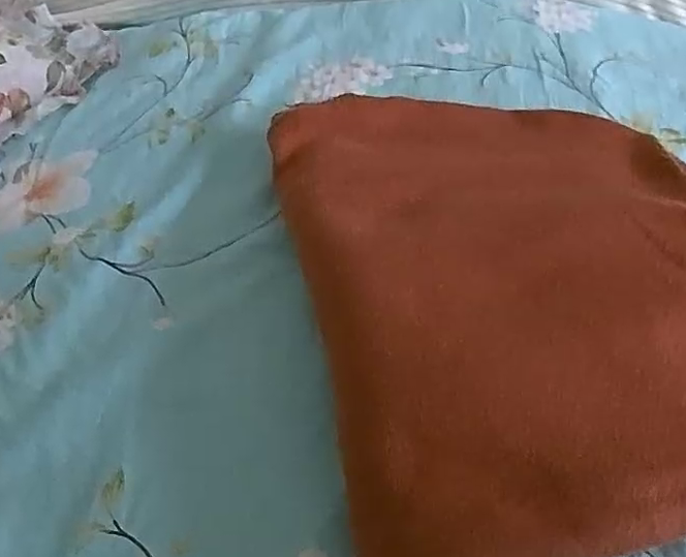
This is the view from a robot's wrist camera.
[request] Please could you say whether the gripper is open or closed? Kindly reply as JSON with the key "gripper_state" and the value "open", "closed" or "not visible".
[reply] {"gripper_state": "not visible"}
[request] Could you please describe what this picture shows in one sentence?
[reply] A rust-orange piece of cloth lies on a turquoise sheet printed with pale flowers and thin branches, with some ruffled floral fabric at the upper left.
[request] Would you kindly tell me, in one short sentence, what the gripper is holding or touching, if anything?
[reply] No gripper is visible in the photo, so nothing can be seen being held or touched.
[request] If I'm looking through this camera, how far away is the spot at pixel column 593, row 118? No need to be exact. Reply in plain English.
[reply] The z-distance from the camera to the spot at pixel column 593, row 118 is 389 millimeters.
